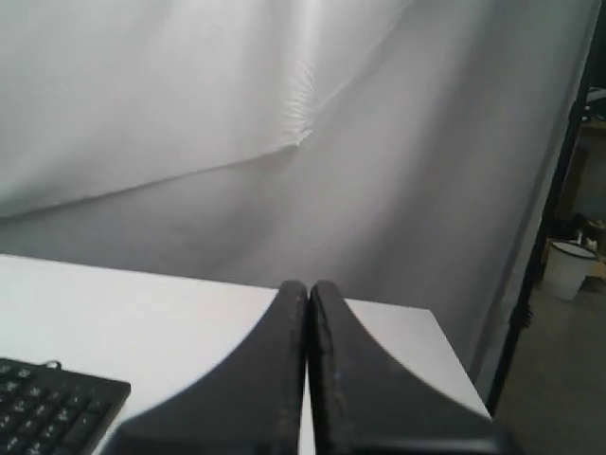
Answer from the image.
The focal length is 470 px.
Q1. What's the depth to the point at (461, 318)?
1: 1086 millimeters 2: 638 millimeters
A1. 1

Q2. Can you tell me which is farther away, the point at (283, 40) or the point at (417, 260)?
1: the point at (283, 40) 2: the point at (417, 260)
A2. 2

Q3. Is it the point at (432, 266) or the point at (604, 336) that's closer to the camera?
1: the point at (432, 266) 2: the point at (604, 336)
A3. 1

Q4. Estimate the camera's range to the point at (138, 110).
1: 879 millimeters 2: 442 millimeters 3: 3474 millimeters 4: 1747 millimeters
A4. 1

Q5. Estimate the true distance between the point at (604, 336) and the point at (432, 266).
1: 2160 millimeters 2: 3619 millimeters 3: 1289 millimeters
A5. 1

